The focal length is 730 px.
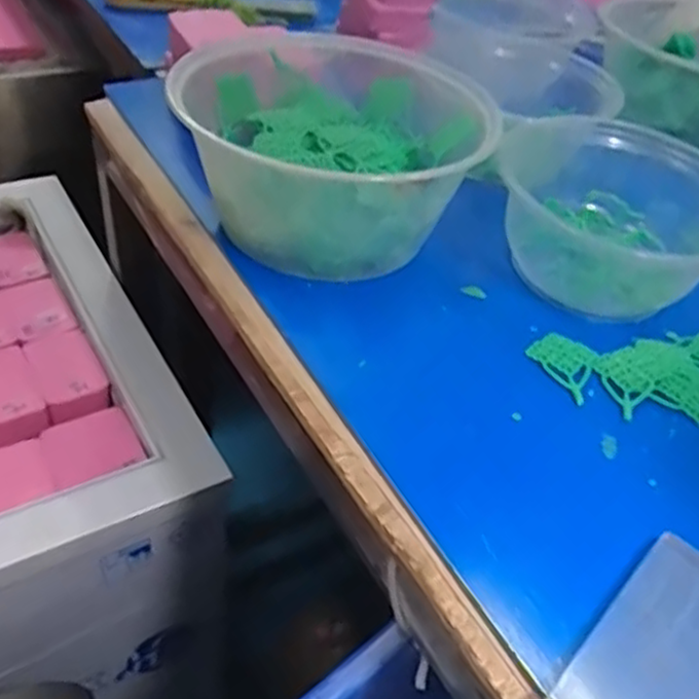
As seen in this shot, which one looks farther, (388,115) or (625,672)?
(388,115)

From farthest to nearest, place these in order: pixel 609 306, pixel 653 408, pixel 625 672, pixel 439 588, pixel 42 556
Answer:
pixel 42 556 > pixel 609 306 > pixel 653 408 > pixel 439 588 > pixel 625 672

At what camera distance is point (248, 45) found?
0.429 metres

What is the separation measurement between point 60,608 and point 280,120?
0.331 meters

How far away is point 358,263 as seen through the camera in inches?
14.79

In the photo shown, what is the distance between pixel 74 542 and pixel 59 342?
0.193 metres

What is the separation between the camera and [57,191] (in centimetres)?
71.3

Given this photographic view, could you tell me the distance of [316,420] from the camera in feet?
1.040

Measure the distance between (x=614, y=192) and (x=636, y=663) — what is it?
0.953 feet

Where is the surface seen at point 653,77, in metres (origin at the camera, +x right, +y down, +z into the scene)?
(0.234, -0.209, 0.559)

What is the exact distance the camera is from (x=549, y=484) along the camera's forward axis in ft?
1.011

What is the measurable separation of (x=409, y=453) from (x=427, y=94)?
0.211 meters

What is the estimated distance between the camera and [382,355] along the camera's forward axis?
0.364 m

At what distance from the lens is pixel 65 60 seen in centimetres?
76.2

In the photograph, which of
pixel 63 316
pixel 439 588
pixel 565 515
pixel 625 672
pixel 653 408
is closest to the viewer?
pixel 625 672

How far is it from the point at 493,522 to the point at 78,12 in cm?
67.1

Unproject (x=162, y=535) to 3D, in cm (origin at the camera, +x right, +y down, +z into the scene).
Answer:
(-12.2, 12.1, 48.2)

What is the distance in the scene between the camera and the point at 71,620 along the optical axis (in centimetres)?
48.4

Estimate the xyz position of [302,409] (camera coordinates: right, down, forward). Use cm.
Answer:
(-2.0, 2.6, 32.2)

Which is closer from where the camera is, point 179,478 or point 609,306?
point 609,306

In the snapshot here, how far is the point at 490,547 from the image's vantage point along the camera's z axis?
0.291 meters

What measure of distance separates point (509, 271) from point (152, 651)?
1.325 feet
